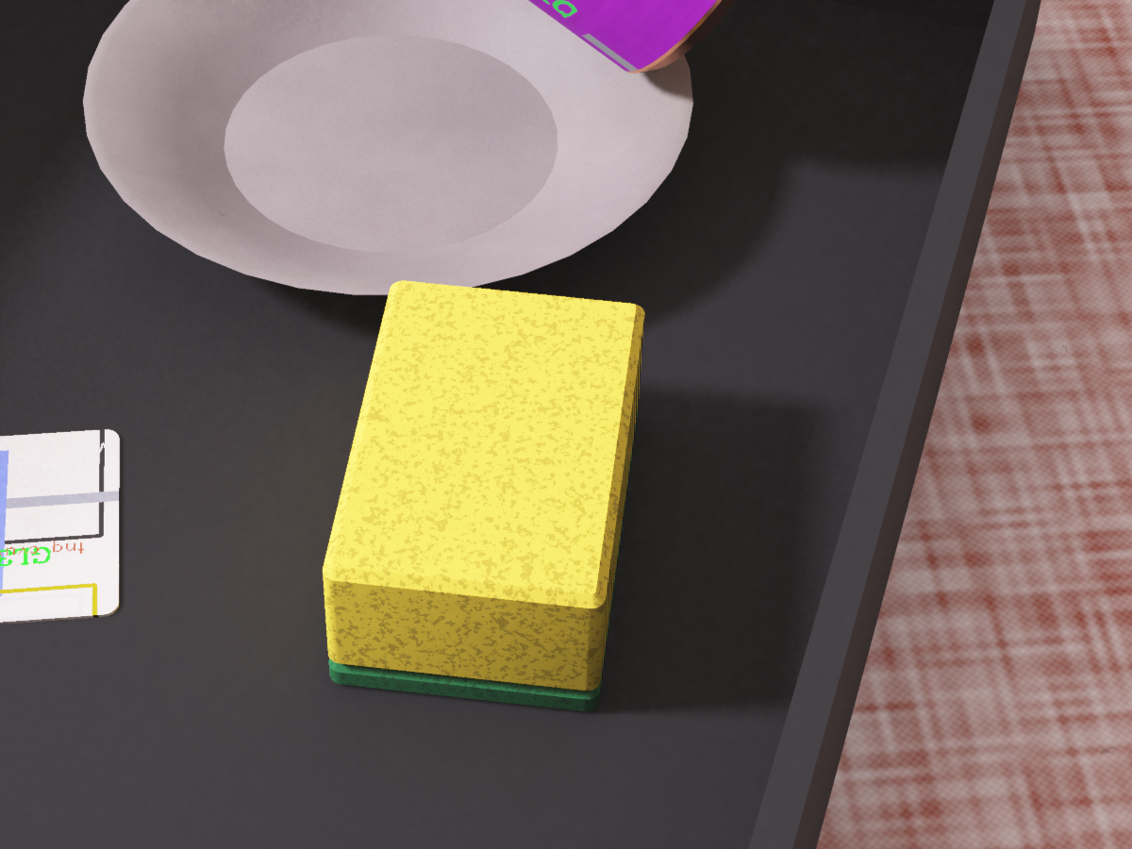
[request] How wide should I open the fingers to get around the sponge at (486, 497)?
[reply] about 5.7 centimetres
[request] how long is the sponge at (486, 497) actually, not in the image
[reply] about 9.2 centimetres
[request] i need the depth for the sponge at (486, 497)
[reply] about 51.4 centimetres
